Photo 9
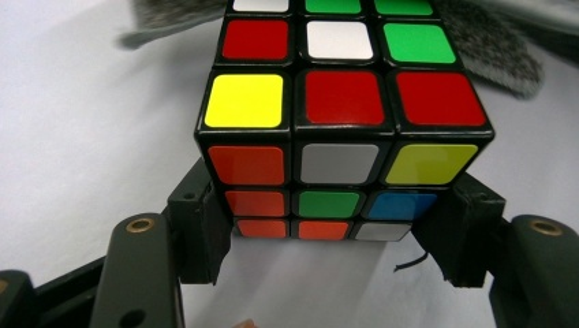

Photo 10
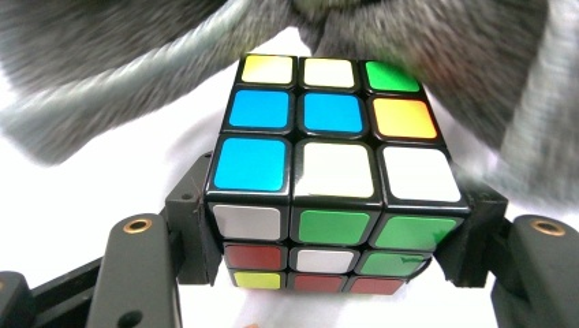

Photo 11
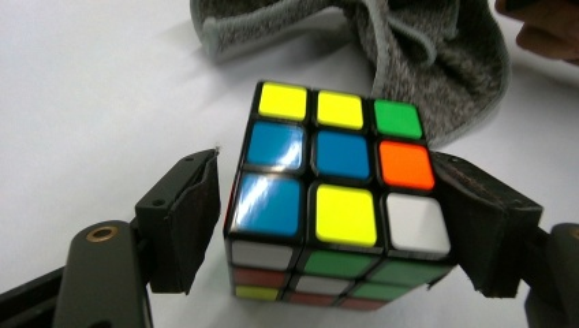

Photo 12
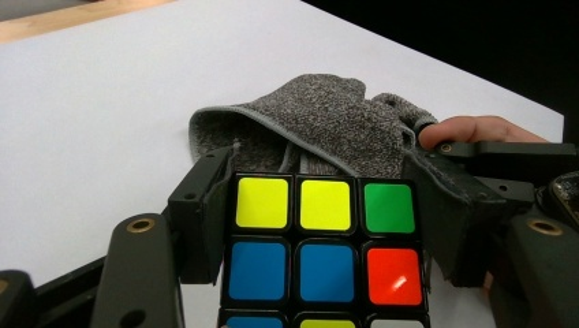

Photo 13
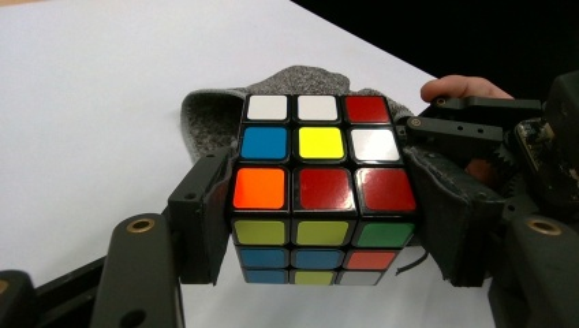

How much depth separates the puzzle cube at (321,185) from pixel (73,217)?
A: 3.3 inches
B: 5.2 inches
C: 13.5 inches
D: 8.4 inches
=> A
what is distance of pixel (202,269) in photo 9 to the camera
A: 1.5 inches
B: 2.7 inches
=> B
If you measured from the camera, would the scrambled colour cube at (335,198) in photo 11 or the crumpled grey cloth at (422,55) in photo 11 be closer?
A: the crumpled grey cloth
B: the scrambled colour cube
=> B
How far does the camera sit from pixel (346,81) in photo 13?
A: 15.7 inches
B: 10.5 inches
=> B
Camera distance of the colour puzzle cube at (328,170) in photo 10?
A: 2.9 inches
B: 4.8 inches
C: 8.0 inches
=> A
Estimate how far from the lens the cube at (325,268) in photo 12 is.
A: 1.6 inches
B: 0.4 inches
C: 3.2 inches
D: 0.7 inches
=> C
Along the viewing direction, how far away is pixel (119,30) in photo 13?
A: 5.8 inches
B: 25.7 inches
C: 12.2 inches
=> C
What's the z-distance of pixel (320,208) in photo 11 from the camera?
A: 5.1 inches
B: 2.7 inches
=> B
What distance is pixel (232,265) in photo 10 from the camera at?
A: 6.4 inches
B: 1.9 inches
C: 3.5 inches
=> C
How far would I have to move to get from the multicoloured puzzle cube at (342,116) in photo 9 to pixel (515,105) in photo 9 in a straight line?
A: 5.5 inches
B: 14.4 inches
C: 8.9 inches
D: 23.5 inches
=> A
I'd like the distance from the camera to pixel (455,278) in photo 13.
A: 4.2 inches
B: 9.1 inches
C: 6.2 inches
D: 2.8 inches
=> D
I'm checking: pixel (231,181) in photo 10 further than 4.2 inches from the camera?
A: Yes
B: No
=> B
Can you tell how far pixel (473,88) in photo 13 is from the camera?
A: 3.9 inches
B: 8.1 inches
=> B
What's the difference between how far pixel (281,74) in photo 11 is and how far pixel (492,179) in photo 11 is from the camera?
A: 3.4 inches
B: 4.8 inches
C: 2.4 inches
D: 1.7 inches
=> B
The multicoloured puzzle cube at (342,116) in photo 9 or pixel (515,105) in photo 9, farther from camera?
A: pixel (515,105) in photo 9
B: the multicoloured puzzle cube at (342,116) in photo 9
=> A
